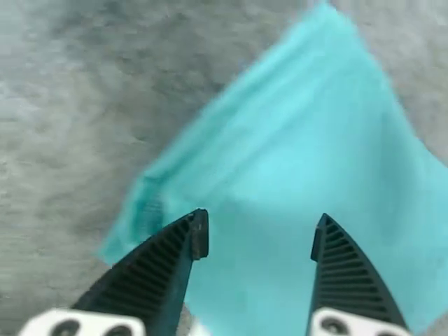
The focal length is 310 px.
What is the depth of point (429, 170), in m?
0.176
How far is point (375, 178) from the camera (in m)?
0.174
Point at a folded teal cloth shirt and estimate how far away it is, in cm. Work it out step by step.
Pixel: (294, 161)
Edges: (202, 323), (412, 129)
Span in pixels = √((412 - 202)² + (323 - 129)²) = 286 px
True span ≈ 15.5 cm
Depth = focal length · true span / span in pixels = 310 · 15.5 / 286 = 16.8 cm
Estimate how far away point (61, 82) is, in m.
0.153
